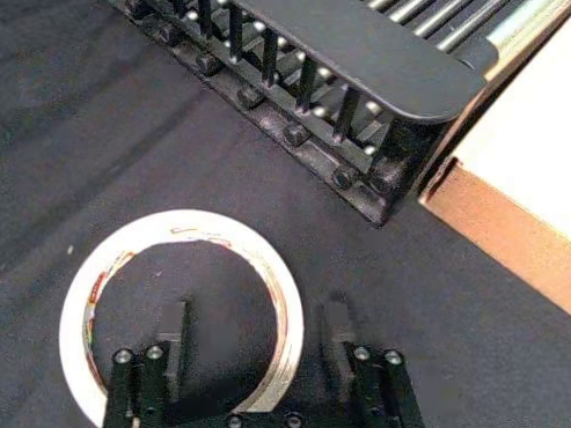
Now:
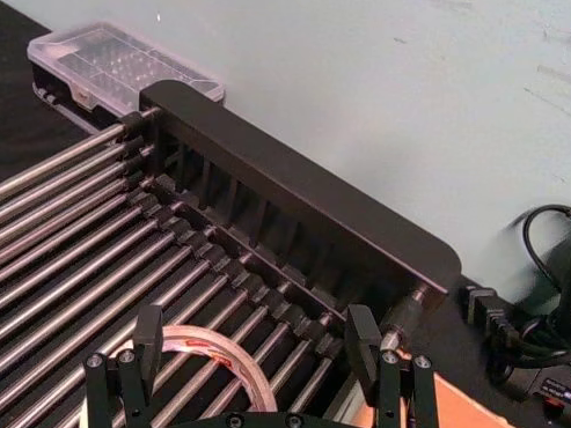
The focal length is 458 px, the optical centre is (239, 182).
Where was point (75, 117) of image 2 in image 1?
out of view
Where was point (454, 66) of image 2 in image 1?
out of view
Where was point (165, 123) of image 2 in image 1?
out of view
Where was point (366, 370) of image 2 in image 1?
on the gripper
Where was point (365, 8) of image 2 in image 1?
out of view
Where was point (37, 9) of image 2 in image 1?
out of view
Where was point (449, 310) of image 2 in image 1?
out of view
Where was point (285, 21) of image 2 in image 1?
out of view
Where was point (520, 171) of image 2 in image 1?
out of view
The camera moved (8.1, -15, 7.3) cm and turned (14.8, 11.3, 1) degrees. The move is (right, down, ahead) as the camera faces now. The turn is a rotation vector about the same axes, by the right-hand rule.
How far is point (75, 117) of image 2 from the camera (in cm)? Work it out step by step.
In image 1: out of view, so can't triangulate
Depth by eye: about 39.6 cm
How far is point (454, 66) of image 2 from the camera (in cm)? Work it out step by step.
In image 1: out of view, so can't triangulate
Depth by eye: about 26.8 cm
